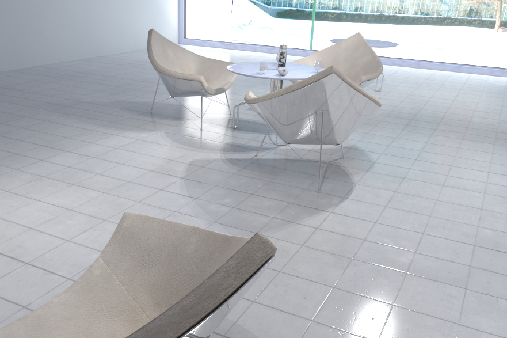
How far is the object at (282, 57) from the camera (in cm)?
411.4
